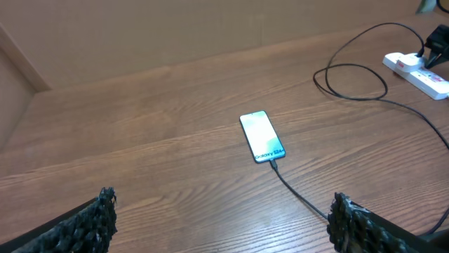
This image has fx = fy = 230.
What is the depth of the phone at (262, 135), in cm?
59.5
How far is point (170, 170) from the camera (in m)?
0.549
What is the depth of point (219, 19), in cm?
79.8
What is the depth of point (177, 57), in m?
0.860
